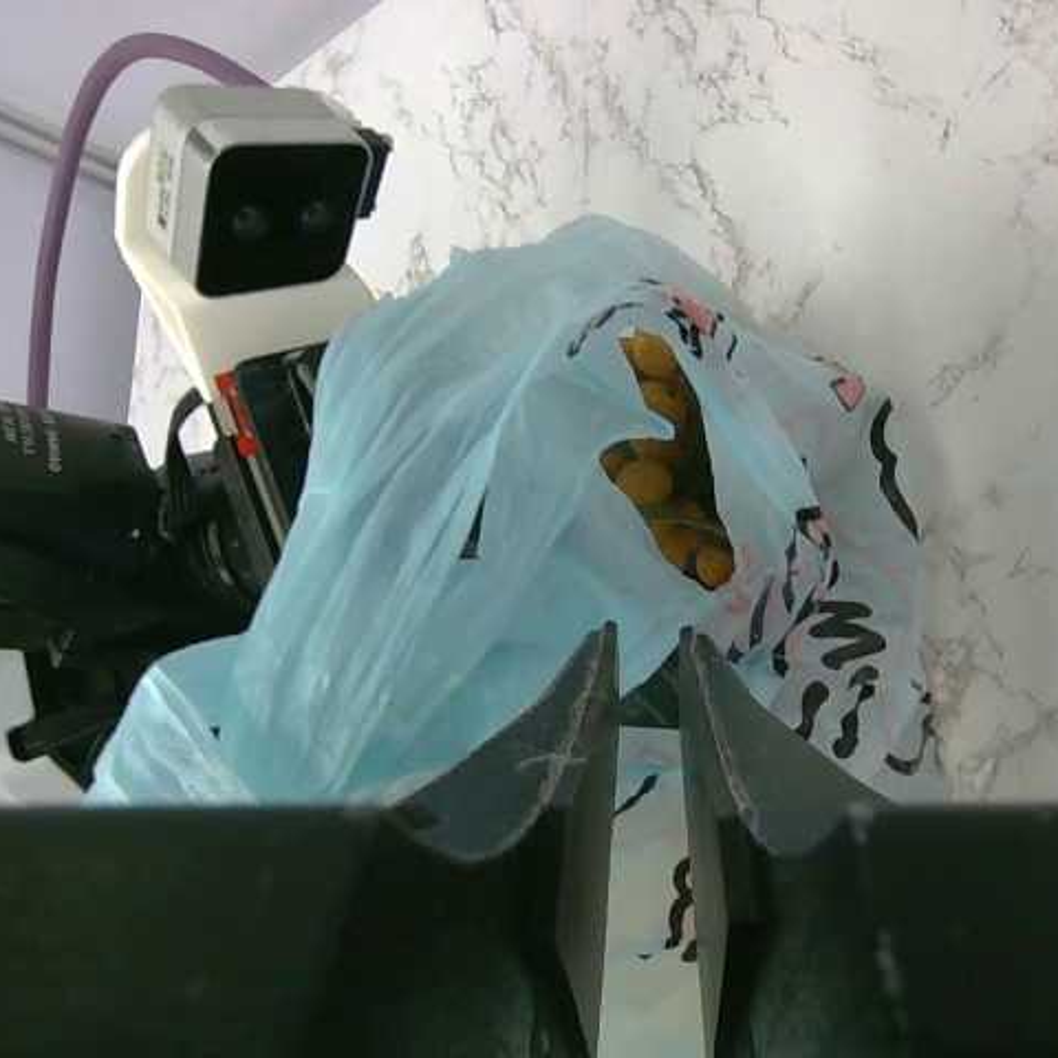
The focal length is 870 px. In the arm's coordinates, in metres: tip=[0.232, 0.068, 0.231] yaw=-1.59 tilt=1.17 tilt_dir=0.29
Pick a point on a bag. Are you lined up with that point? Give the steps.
Bag: at (472, 395)
Going straight down, the gripper lands at: (866, 668)
Offset right in the image ≈ -0.032 m
Offset up in the image ≈ 0.049 m
Image right, in the arm's axes = (cos(yaw), sin(yaw)) = (cos(-1.59), sin(-1.59)) = (-0.019, -1.000)
Image up, in the arm's axes = (-sin(yaw), cos(yaw)) = (1.000, -0.019)
Move = offset right · image right + offset up · image up = -0.032 · (-0.019, -1.000) + 0.049 · (1.000, -0.019) = (0.050, 0.031) m
New position = tip + move = (0.232, 0.068) + (0.050, 0.031) = (0.282, 0.099) m
Length of the move = √(0.050² + 0.031²) = 0.059 m
Lined up (within 0.02 m)? 0.059 ≥ 0.02, so no
